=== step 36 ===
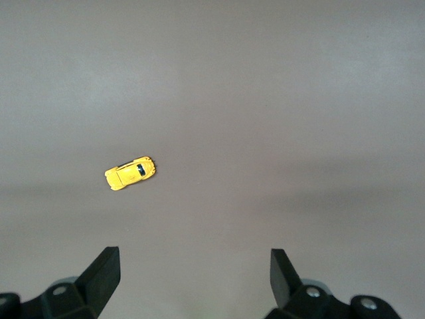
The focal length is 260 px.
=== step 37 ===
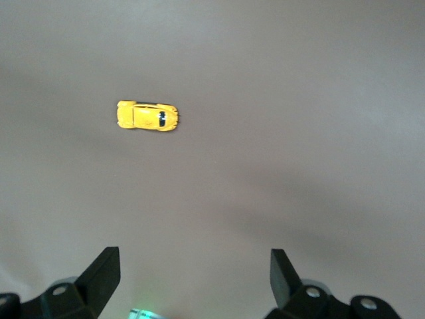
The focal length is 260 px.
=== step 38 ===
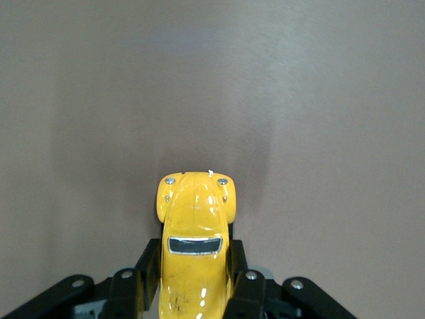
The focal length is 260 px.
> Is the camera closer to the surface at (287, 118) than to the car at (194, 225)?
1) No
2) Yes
1)
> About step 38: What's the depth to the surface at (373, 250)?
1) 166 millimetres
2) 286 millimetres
1)
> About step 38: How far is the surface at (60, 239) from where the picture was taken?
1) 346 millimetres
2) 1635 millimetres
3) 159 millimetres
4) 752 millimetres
3)
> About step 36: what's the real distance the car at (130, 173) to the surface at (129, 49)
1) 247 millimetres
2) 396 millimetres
1)
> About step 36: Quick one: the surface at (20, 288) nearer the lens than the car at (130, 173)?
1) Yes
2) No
2)
